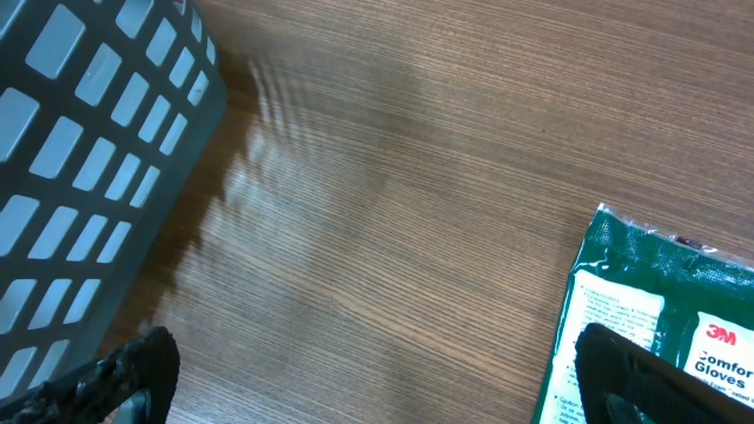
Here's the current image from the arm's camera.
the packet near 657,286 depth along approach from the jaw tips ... 12.0 cm
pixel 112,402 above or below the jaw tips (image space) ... below
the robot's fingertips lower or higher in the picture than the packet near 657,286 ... lower
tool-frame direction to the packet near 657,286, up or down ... down
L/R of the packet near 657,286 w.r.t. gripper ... right
